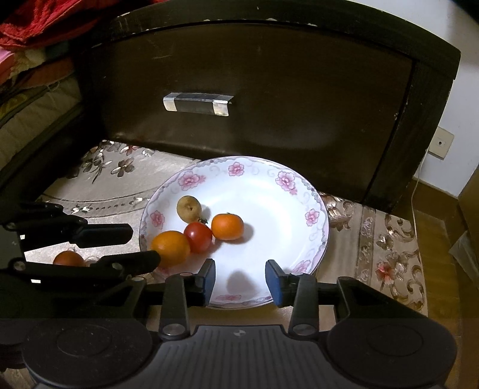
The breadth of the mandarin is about 1.2in.
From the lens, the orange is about 6.7in away.
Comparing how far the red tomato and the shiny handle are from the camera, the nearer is the red tomato.
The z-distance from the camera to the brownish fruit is 8.6in.
